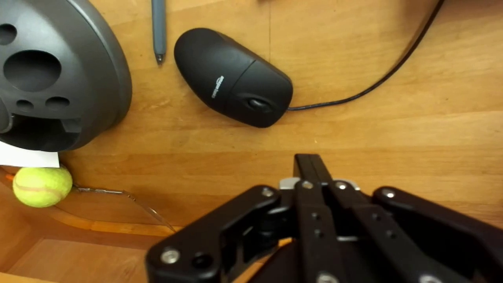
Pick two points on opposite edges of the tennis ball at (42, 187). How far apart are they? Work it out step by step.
Real size ≈ 5.3 cm
Edges: (42, 168), (42, 207)
Size in the image = 207 − 168 = 39 px
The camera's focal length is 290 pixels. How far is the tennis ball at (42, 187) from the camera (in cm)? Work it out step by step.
Distance from the camera = focal length × real size / size in the image = 290 × 5.3 / 39 = 39.4 cm
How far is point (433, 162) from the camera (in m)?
0.25
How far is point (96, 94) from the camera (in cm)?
24.8
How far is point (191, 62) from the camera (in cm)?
22.8
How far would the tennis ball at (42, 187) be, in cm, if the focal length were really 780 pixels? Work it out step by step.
Distance from the camera = focal length × real size / size in the image = 780 × 5.3 / 39 = 106.0 cm
